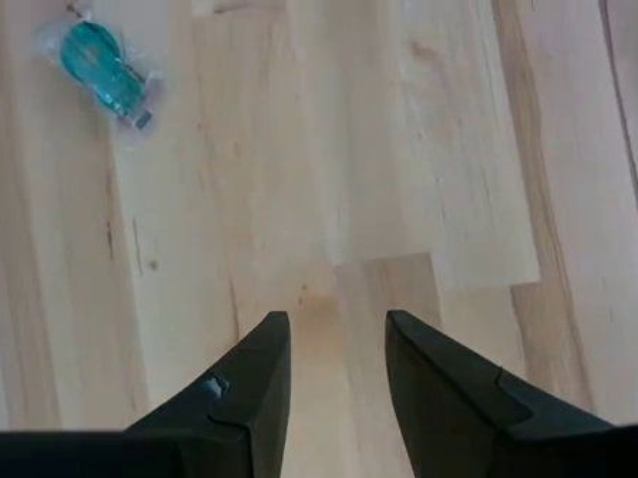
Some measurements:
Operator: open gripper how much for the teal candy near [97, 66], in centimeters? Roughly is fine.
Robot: 2
